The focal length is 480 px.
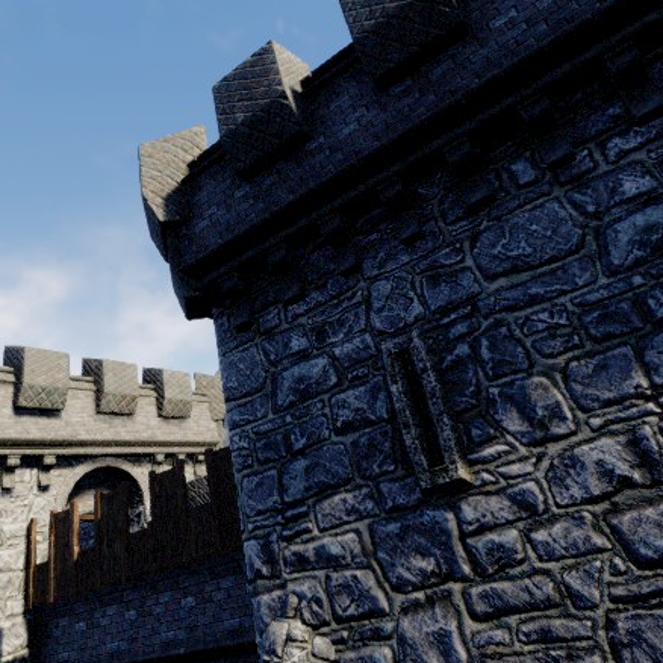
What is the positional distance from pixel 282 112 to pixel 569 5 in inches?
156

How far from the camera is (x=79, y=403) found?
16370 mm

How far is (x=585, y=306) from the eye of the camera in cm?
517

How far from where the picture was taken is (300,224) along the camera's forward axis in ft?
23.2

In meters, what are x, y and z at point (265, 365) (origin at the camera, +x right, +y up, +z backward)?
(-0.99, -0.49, -7.44)

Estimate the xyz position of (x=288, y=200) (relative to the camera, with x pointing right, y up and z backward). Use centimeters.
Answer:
(-64, 197, -712)

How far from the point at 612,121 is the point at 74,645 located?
1559 centimetres

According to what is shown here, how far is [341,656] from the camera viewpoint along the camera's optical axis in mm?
5939

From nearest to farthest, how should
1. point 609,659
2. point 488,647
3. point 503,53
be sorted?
point 609,659
point 488,647
point 503,53

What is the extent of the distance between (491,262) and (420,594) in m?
3.88

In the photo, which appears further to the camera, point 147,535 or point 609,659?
point 147,535

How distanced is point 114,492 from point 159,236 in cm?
728

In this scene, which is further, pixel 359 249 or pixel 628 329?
pixel 359 249

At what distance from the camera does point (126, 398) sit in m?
17.4

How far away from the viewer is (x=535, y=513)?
5083 millimetres

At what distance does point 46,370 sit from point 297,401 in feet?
38.4

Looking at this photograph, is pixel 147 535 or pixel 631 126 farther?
pixel 147 535

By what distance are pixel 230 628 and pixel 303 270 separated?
7592 mm

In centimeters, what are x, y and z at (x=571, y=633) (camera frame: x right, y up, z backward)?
(228, -284, -474)

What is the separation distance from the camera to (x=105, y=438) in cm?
1662

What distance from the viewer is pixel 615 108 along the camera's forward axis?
5.36 m

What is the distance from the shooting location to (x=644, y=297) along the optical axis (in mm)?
4878

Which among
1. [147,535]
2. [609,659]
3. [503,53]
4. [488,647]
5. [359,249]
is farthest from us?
[147,535]
